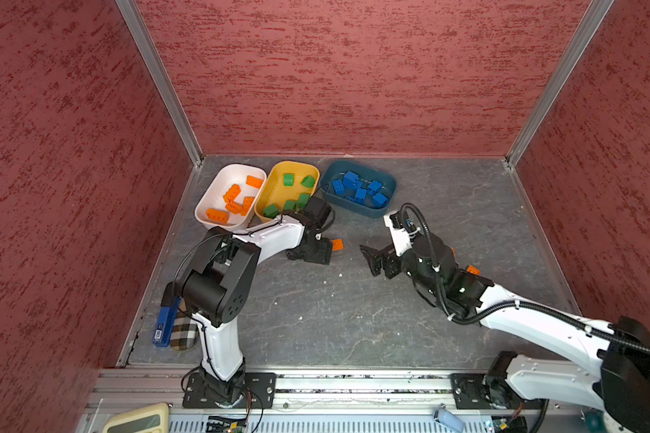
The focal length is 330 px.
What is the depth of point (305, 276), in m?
0.943
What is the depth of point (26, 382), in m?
0.597
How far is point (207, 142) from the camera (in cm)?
123.1
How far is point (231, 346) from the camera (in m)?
0.617
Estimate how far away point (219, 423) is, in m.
0.748
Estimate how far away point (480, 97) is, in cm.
106.2
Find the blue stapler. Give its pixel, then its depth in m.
(164, 322), 0.822 m
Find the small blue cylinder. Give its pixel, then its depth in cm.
(443, 415), 69.4 cm
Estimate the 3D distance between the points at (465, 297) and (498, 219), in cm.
58.1
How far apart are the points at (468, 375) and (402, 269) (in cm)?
32.4
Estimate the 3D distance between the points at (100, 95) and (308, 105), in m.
0.559
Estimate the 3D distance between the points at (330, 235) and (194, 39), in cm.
68.8
